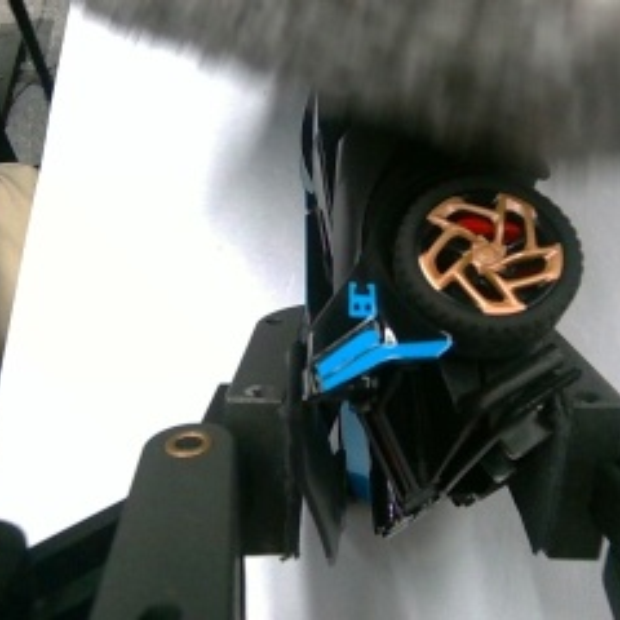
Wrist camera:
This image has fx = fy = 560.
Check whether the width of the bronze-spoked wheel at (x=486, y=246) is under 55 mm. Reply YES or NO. YES
